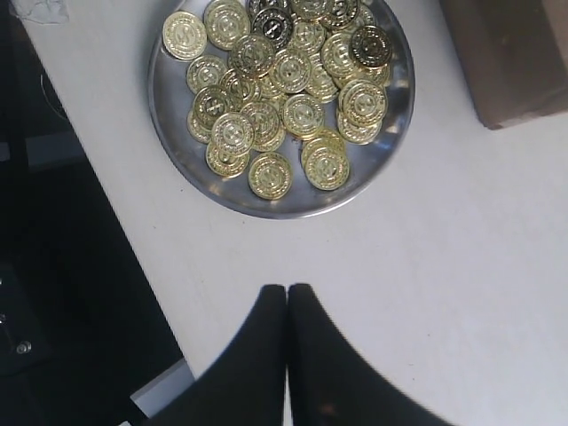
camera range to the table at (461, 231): 347 millimeters
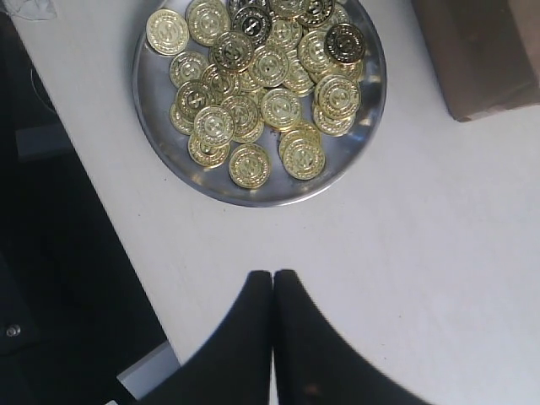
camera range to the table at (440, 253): 349 millimeters
